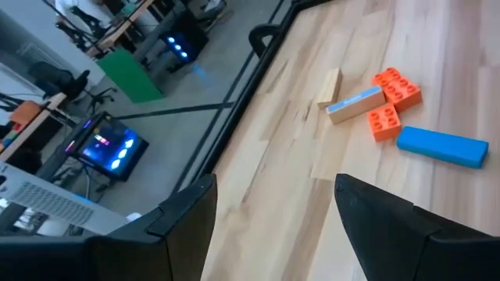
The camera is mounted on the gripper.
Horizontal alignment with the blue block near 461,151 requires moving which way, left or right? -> For the blue block near 461,151, it's right.
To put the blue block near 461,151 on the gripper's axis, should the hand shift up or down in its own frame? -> It's down in the gripper's frame.
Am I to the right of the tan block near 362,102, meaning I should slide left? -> no
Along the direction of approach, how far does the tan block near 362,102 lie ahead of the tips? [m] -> Roughly 0.243 m.
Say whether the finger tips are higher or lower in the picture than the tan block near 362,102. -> In the picture, the finger tips appear lower than the tan block near 362,102.
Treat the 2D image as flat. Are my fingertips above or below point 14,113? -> The fingertips appear below point 14,113 in the 2D image.
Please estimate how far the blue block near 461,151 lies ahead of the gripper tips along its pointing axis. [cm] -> 13.1 cm forward.
